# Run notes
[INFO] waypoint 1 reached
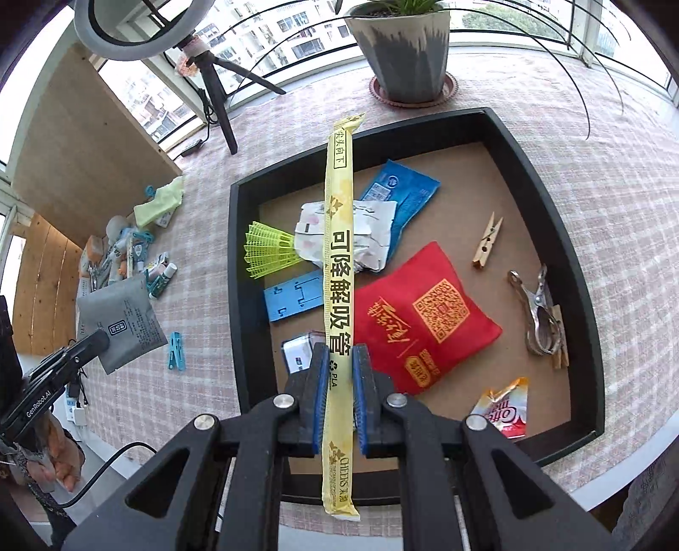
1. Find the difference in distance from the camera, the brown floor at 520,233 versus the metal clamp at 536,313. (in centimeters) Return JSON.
{"result_cm": 3.1}
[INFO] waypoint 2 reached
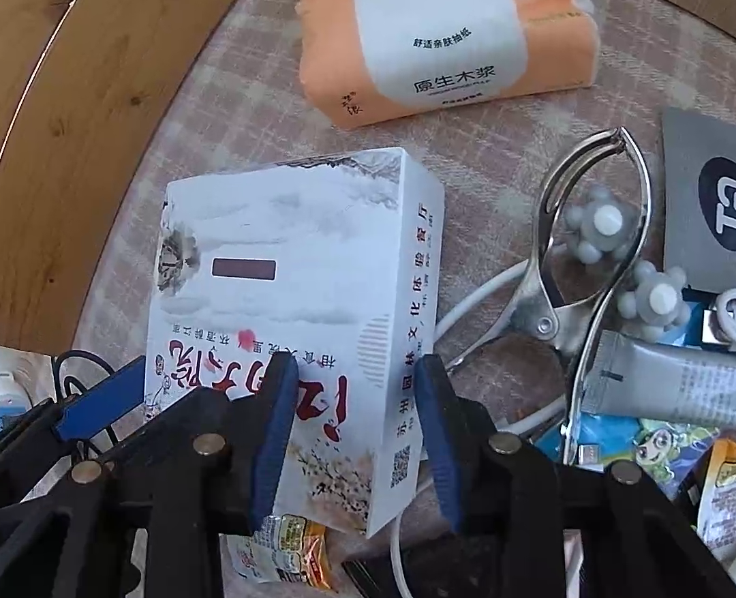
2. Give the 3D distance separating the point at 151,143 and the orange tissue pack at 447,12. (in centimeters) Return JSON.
{"result_cm": 18.8}
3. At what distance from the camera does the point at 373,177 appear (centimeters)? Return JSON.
{"result_cm": 11.0}
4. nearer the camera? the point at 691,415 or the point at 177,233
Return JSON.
{"result": "point at 691,415"}
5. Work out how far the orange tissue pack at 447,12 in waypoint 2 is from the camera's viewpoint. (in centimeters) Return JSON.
{"result_cm": 10.8}
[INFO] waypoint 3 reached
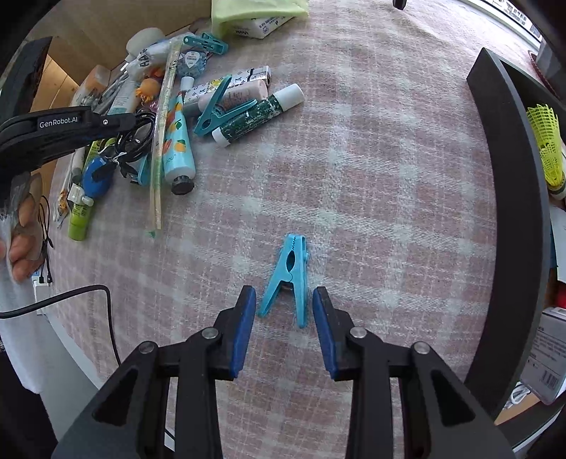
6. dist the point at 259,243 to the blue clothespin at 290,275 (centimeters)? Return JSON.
{"result_cm": 3.1}
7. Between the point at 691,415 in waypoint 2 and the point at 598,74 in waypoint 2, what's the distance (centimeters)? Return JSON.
{"result_cm": 13.0}
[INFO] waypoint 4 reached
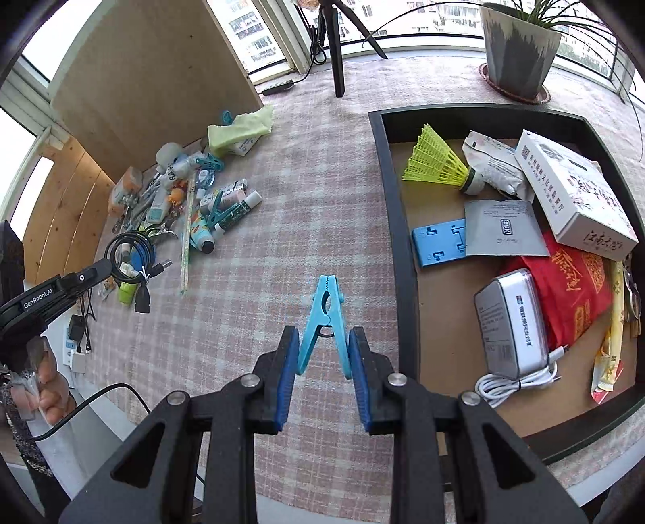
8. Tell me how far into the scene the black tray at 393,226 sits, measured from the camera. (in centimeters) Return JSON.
{"result_cm": 18.2}
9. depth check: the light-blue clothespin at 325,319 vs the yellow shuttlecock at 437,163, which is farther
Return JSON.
{"result": "yellow shuttlecock"}
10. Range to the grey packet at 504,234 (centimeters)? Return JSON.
{"result_cm": 16.9}
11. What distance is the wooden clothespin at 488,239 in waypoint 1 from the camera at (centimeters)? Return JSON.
{"result_cm": 21.8}
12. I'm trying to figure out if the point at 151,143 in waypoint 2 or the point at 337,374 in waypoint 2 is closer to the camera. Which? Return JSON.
{"result": "point at 337,374 in waypoint 2"}
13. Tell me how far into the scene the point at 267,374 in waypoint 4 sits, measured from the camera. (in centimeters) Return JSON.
{"result_cm": 8.2}
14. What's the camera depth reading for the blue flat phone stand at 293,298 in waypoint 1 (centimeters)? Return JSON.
{"result_cm": 26.0}
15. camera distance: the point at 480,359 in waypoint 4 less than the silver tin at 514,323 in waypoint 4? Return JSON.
{"result": false}
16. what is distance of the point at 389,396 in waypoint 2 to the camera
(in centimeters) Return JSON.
{"result_cm": 11.1}
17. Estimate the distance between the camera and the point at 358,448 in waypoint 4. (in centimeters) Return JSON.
{"result_cm": 17.8}
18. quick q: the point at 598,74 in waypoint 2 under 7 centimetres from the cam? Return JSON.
{"result": false}
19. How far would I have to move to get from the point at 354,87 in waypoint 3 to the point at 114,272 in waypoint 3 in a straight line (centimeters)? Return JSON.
{"result_cm": 27.9}
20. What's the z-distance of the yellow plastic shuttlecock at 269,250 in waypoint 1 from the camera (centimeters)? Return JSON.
{"result_cm": 24.5}
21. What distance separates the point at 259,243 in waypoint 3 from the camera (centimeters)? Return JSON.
{"result_cm": 13.7}
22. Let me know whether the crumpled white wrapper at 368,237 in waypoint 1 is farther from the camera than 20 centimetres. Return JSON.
{"result": true}
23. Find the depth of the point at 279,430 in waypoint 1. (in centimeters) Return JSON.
{"result_cm": 6.6}
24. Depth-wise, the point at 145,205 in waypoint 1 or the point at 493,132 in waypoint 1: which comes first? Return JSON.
{"result": "point at 493,132 in waypoint 1"}
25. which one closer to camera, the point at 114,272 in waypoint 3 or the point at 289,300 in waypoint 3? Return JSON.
{"result": "point at 289,300 in waypoint 3"}
